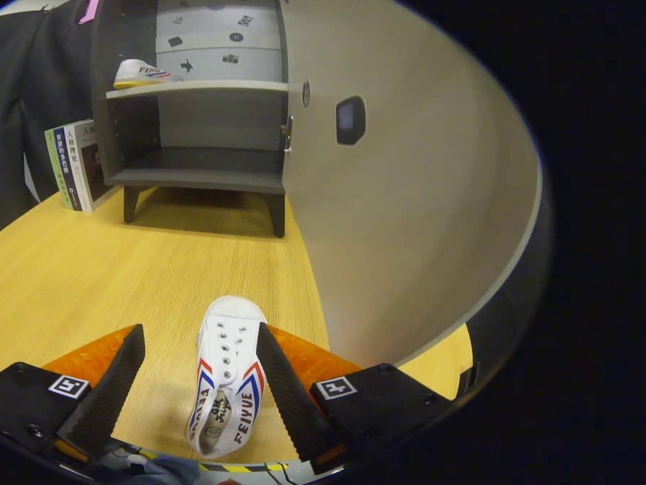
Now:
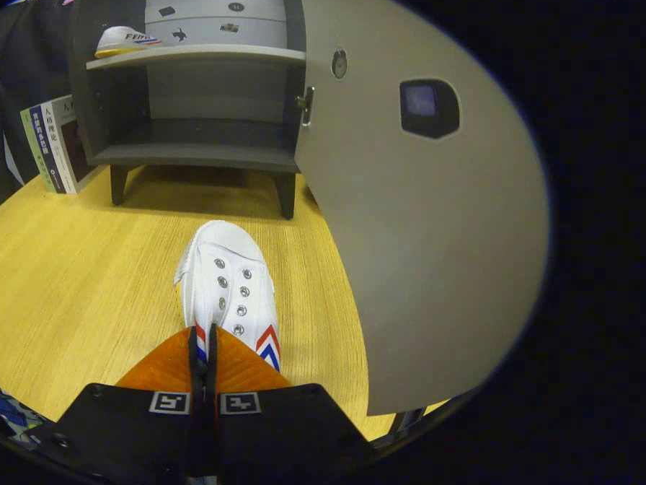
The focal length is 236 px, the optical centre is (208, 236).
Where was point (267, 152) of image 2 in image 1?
[261, 177]
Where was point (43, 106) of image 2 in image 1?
[66, 128]
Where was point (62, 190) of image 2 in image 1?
[78, 207]
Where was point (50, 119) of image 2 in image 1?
[71, 141]
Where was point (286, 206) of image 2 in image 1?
[278, 226]
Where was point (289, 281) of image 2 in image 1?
[277, 290]
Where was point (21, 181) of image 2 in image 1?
[38, 198]
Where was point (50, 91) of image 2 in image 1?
[70, 113]
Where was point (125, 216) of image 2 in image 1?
[135, 233]
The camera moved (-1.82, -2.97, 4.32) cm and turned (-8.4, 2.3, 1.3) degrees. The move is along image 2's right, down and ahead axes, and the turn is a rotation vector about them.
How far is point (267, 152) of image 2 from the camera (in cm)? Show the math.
Match in image 1: (261, 177)
Lens distortion: too large to triangulate
Estimated depth ≈ 34.1 cm
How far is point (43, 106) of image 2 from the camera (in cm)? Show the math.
Match in image 1: (66, 128)
Lens distortion: too large to triangulate
Estimated depth ≈ 30.5 cm
